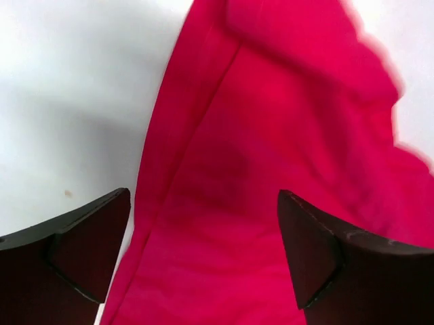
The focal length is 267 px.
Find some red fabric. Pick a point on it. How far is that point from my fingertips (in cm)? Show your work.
Where the fingertips would meet: at (202, 195), depth ≈ 14.9 cm
Red fabric: at (224, 203), depth ≈ 20.9 cm
Ahead = object depth − fingertip depth = 20.9 − 14.9 = 6.0 cm
Right of the fingertips ≈ 1.5 cm
Down from the fingertips ≈ 1.3 cm
Straight-line distance = √(ahead² + right² + down²) = √(6.0² + 1.5² + 1.3²) = 6.3 cm
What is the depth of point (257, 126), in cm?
17.8
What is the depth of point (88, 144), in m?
0.18
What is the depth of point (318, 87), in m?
0.16
